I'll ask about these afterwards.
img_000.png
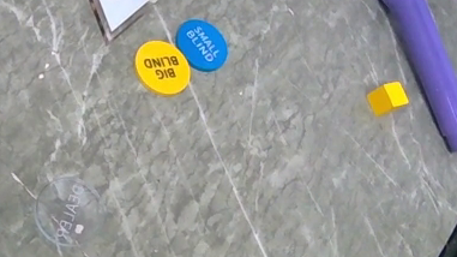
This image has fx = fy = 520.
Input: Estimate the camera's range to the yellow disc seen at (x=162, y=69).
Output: The depth is 436 millimetres.
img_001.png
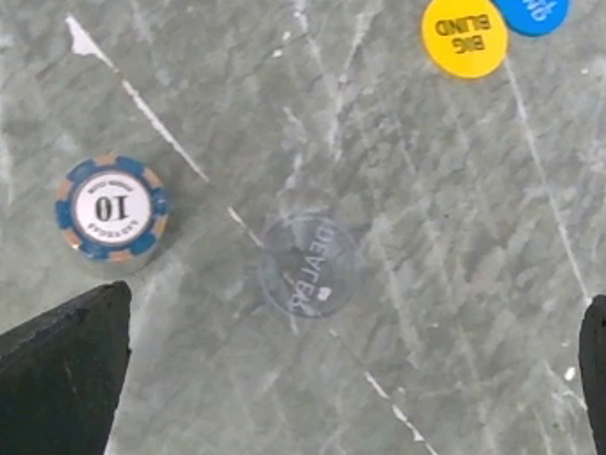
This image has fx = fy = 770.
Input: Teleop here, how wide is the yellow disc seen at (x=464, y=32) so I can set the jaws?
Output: It measures about 51 millimetres.
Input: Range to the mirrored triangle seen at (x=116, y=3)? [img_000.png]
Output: That's 435 millimetres.
